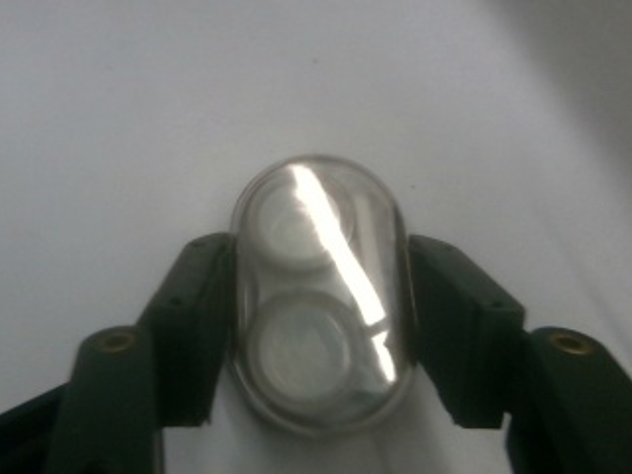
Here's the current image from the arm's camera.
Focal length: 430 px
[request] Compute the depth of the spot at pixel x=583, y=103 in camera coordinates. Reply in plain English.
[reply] Measured from the camera, the spot at pixel x=583, y=103 is 14.4 cm away.
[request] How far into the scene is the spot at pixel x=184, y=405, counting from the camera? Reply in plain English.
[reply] The spot at pixel x=184, y=405 sits 6.7 cm from the camera.
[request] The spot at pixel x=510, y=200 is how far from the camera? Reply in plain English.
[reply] Judging by eye, the spot at pixel x=510, y=200 is 12.8 cm from the camera.
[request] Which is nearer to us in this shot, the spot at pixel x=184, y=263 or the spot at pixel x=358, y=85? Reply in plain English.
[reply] Of the spot at pixel x=184, y=263 and the spot at pixel x=358, y=85, the one in front from the camera's view is the spot at pixel x=184, y=263.
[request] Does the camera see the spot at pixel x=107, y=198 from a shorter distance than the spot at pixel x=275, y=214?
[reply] no
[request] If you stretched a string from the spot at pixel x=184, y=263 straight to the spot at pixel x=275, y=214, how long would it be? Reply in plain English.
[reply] Measured point to point, the spot at pixel x=184, y=263 and the spot at pixel x=275, y=214 are 2.1 cm apart.
